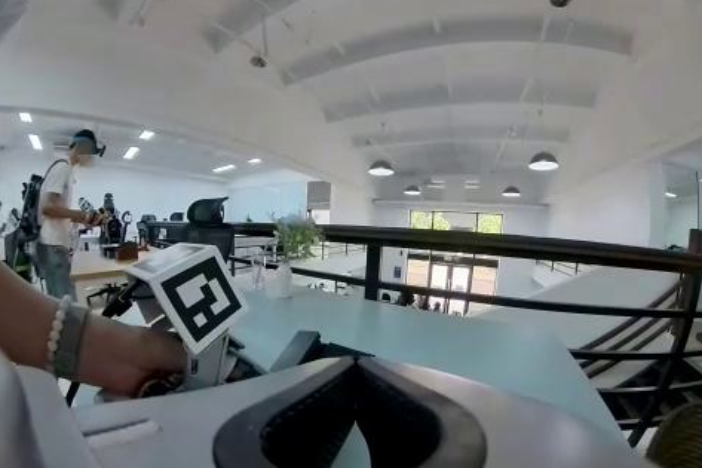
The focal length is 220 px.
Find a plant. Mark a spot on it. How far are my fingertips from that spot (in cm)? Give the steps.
Where the fingertips would meet: at (341, 357), depth ≈ 10.7 cm
Plant: at (299, 234), depth ≈ 77.6 cm
Forward = object depth − fingertip depth = 77.6 − 10.7 = 66.9 cm
Right of the fingertips ≈ -19.2 cm
Down from the fingertips ≈ -11.5 cm
Straight-line distance = √(forward² + right² + down²) = √(66.9² + (-19.2)² + (-11.5)²) = 70.5 cm
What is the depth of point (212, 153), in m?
4.815
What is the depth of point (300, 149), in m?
4.674
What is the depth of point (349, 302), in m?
0.775
